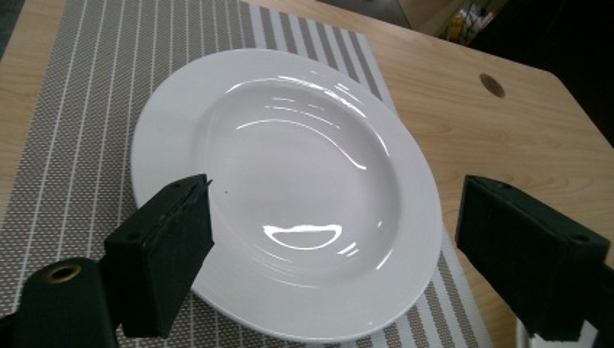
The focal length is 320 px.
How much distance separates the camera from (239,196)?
0.207 m

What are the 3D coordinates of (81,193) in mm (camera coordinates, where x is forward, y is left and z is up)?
(177, 128, -11)

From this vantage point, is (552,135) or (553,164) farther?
(552,135)

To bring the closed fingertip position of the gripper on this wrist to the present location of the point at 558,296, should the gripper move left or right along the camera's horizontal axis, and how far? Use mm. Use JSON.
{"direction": "right", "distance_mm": 41}

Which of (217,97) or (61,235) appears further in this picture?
(217,97)

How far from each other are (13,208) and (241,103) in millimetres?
140

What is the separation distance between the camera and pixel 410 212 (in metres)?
0.227

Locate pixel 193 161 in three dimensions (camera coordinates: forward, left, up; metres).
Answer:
(0.187, 0.068, 0.008)

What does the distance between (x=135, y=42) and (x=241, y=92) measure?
100 millimetres

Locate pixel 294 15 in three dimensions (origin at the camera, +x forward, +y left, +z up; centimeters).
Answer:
(35.3, 1.4, 17.9)

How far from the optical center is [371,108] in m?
0.267

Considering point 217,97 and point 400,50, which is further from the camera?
point 400,50

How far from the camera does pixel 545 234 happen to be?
0.065m

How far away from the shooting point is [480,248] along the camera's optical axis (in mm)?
83

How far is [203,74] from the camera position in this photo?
0.211 m

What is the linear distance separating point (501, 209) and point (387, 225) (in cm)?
15.1

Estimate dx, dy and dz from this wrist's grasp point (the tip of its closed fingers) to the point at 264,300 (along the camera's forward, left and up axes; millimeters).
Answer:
(41, 31, -55)

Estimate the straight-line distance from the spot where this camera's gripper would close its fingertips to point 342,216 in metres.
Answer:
0.124

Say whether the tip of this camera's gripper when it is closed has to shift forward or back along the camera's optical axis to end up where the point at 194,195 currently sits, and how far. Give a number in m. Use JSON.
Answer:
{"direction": "back", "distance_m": 0.033}

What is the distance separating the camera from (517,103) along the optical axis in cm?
47.4

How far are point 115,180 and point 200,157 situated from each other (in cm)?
5.2

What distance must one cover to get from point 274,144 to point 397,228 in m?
0.109

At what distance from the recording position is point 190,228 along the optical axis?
7.7 cm

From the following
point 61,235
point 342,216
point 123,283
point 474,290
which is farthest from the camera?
point 474,290

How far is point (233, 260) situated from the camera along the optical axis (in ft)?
0.539

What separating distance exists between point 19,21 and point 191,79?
132mm

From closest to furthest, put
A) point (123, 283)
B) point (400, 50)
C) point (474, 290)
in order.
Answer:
point (123, 283), point (474, 290), point (400, 50)
